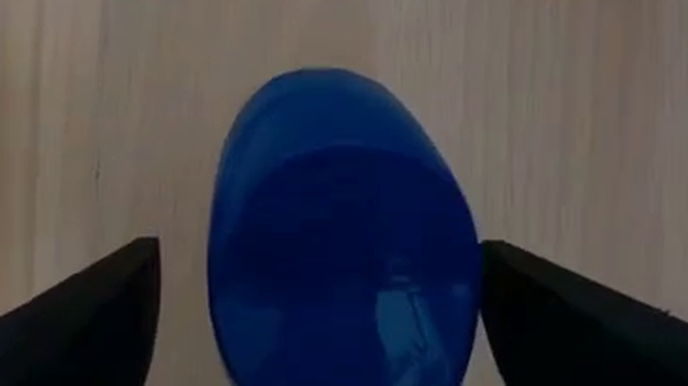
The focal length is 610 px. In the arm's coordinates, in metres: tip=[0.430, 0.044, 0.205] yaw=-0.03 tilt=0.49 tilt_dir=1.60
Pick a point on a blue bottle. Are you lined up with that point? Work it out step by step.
Blue bottle: at (344, 246)
Where the gripper would land: (331, 272)
Error right in the image ≈ 0.000 m
Error up in the image ≈ 0.004 m
Image right, in the arm's axes = (cos(yaw), sin(yaw)) = (cos(-0.03), sin(-0.03)) = (1.000, -0.030)
Image up, in the arm's axes = (-sin(yaw), cos(yaw)) = (0.030, 1.000)
Move = error right · image right + error up · image up = 0.000 · (1.000, -0.030) + 0.004 · (0.030, 1.000) = (0.000, 0.004) m
Goal = tip + move = (0.430, 0.044) + (0.000, 0.004) = (0.430, 0.048) m
Length of the move = √(0.000² + 0.004²) = 0.004 m
Lined up (within 0.02 m)? 0.004 < 0.02, so yes
